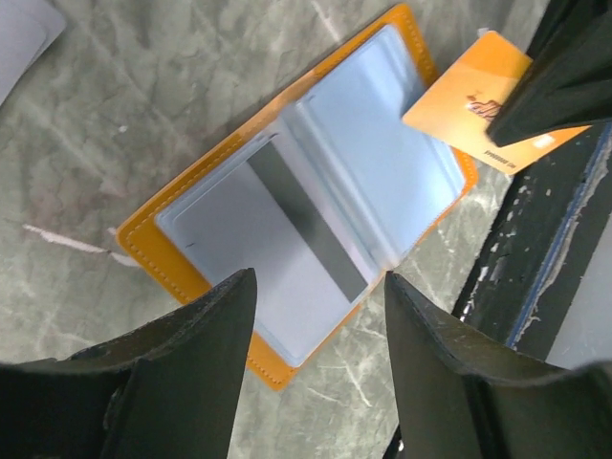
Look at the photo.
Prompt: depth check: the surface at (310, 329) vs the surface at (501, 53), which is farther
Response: the surface at (310, 329)

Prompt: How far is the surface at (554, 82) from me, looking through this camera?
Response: 16.2 cm

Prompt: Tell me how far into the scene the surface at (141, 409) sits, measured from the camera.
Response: 6.3 cm

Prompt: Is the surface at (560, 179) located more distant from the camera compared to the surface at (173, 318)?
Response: yep

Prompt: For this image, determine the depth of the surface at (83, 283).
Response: 15.3 cm

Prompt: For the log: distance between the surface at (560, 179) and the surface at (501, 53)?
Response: 15.1 cm

